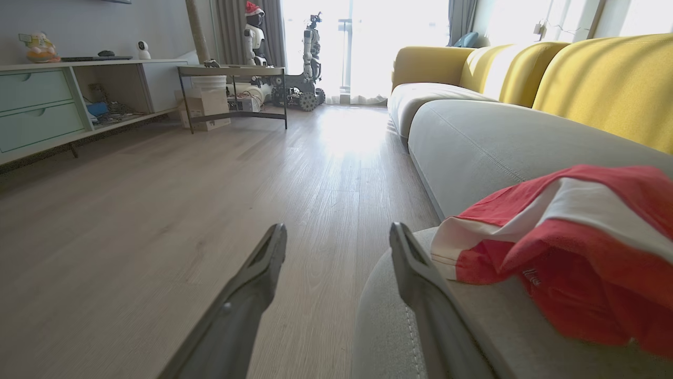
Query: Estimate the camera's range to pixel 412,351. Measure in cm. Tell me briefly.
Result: 20.5 centimeters from the camera.
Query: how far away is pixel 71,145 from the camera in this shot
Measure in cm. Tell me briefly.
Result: Maybe 152.6 centimeters.
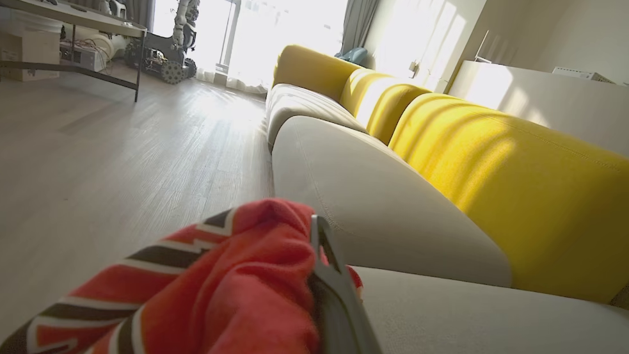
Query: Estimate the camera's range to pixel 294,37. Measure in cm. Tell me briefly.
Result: 382.8 centimeters from the camera.
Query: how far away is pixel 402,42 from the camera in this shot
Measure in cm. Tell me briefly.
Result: Maybe 287.8 centimeters.
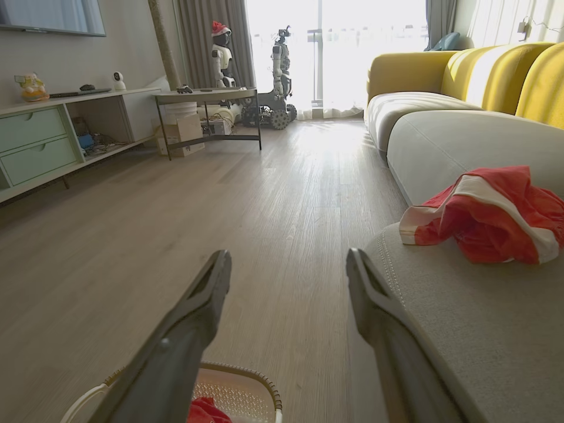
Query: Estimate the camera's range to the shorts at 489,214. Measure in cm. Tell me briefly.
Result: 28.7 centimeters from the camera.
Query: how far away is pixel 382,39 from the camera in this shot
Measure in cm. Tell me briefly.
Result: Maybe 352.8 centimeters.
